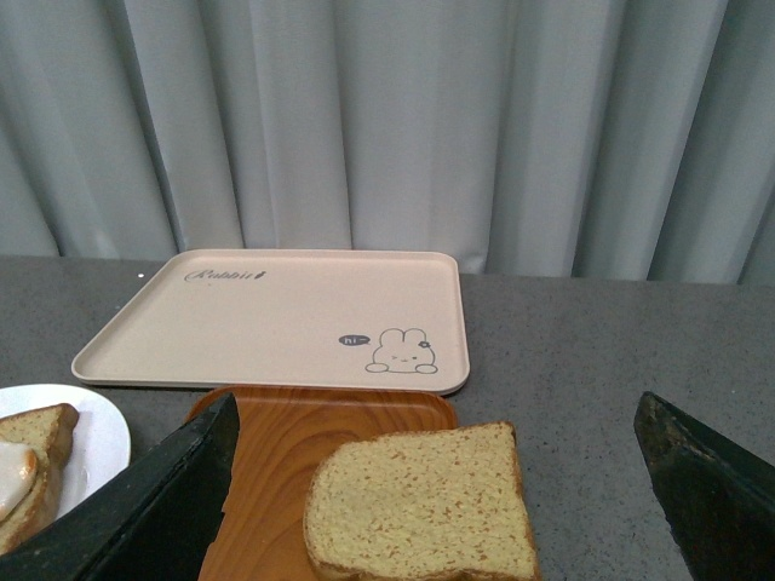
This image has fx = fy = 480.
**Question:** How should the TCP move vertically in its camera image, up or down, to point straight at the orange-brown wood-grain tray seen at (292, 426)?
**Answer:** down

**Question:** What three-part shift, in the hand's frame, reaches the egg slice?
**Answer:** left 258mm, down 185mm and forward 147mm

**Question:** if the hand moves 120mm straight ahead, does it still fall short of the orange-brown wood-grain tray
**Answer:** yes

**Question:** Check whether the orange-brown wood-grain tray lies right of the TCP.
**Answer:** no

